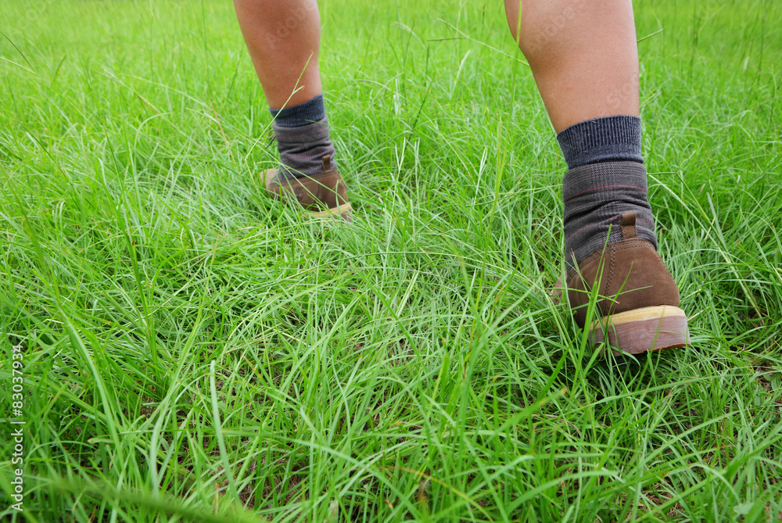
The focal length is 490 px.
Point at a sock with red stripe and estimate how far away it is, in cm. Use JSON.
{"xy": [604, 184], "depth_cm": 44.7}
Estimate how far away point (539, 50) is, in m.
0.453
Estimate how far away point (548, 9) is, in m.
0.438
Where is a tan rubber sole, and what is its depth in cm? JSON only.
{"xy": [642, 330], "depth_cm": 41.3}
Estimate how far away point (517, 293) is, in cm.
48.7
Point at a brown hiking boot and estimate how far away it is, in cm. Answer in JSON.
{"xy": [628, 295], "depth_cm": 42.3}
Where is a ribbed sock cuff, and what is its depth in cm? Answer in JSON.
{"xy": [601, 141], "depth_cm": 44.5}
